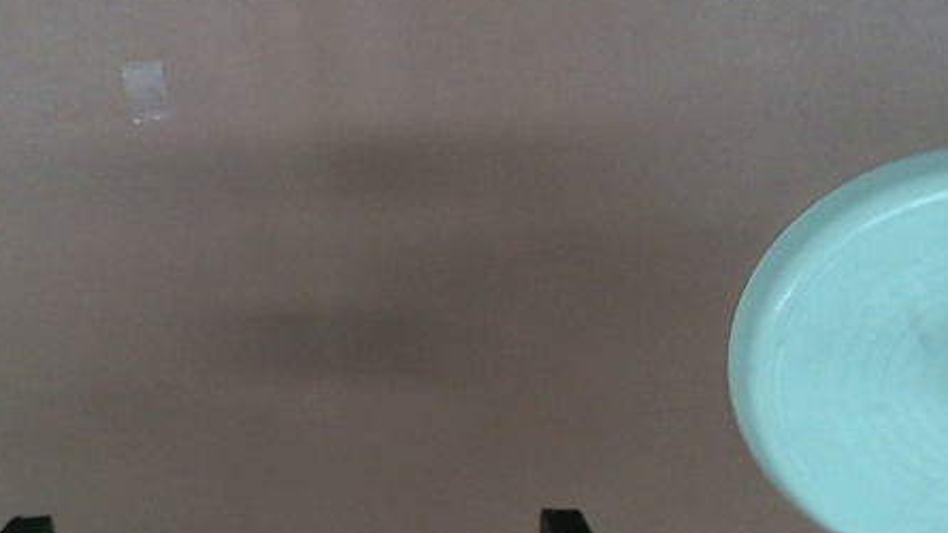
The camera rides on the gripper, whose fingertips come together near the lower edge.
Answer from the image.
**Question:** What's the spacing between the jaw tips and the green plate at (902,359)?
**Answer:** Estimated at 268 millimeters.

